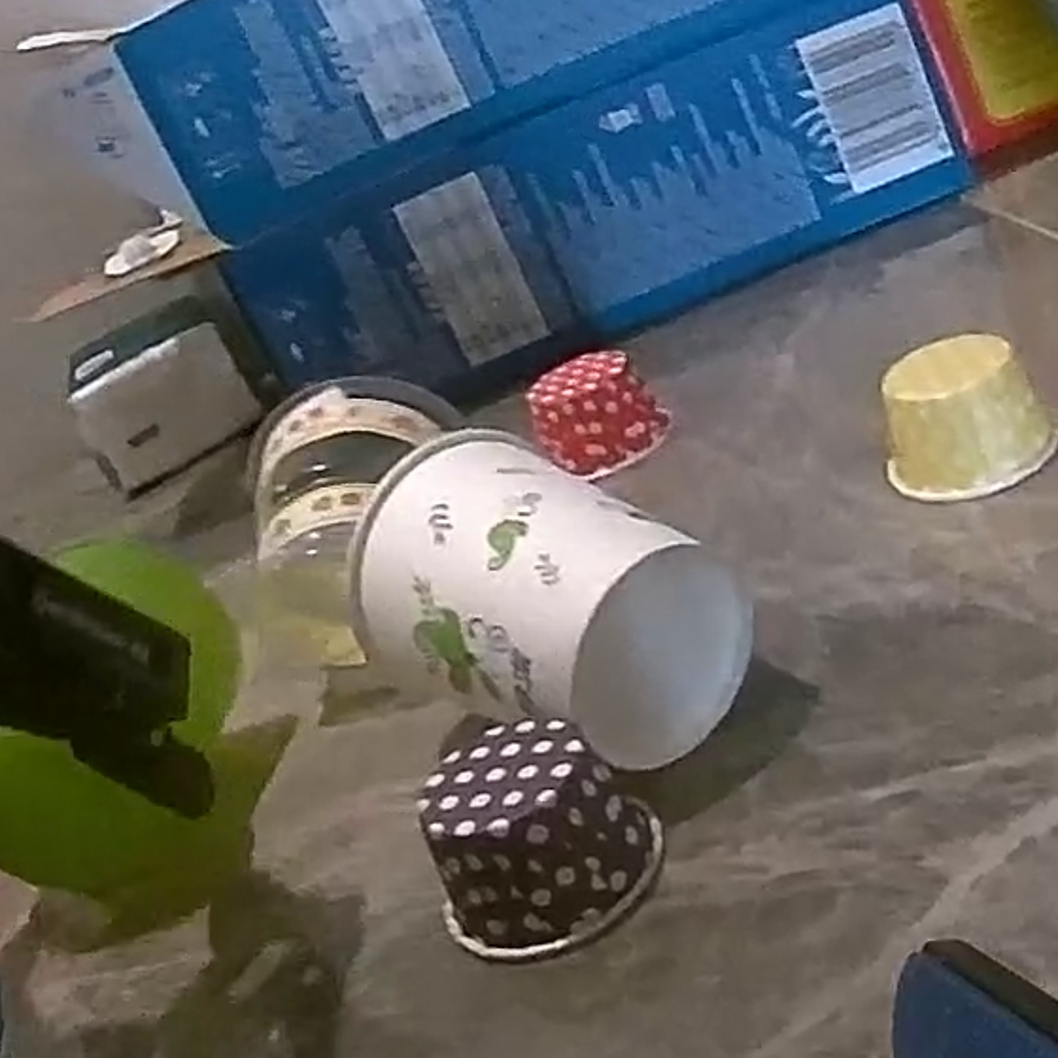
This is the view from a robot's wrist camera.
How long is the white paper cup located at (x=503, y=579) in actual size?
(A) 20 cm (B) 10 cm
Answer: (B) 10 cm
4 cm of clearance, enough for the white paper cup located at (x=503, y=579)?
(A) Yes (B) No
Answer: (B) No
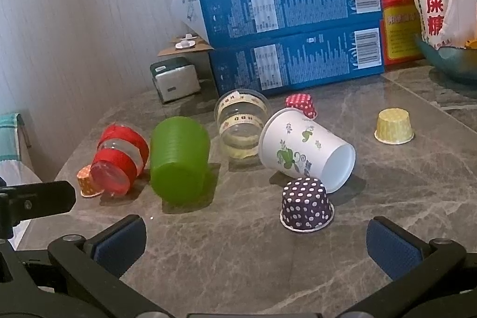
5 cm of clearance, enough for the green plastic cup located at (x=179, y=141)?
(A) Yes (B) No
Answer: (B) No
